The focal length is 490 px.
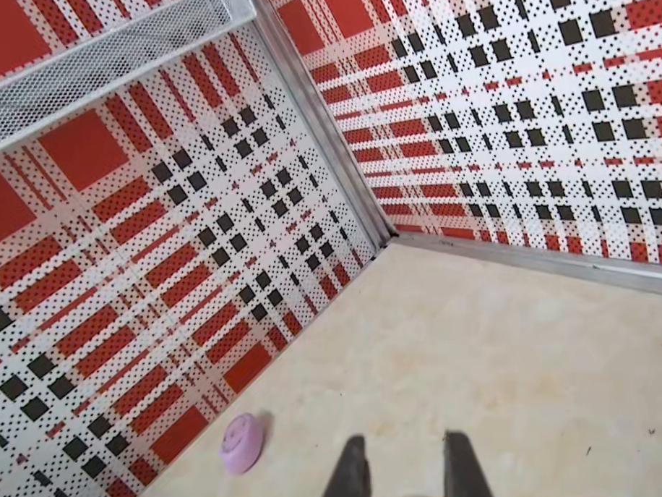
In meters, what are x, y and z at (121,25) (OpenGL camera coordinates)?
(-0.235, 0.243, -0.584)

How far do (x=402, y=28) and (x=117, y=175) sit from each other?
39.2cm

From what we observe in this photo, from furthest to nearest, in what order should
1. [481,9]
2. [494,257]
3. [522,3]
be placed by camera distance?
[494,257] → [481,9] → [522,3]

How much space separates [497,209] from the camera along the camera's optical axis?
624 millimetres

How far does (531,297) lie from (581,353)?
9.9cm

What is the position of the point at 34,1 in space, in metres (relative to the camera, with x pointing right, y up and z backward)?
(-0.328, 0.264, -0.585)

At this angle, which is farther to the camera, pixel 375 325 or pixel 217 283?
pixel 217 283

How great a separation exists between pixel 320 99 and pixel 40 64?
0.36 metres

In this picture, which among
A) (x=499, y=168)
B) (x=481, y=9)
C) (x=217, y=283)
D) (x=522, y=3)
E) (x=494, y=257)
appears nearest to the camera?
(x=522, y=3)

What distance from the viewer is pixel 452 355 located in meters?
0.52

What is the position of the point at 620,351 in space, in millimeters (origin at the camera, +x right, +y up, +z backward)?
(260, -85, -407)

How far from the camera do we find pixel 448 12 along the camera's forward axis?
482 millimetres

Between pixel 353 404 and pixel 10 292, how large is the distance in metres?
0.40

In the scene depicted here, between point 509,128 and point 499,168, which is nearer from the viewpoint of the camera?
point 509,128

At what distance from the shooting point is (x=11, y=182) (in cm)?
59.6

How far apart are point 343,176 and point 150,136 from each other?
290 millimetres

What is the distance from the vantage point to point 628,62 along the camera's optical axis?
37.7cm

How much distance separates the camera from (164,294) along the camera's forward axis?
697 mm

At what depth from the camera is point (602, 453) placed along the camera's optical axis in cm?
35.6

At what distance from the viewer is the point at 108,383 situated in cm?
67.6

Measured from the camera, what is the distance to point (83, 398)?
66.4 centimetres

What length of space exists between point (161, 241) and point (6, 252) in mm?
158

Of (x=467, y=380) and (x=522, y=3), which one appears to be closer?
(x=522, y=3)
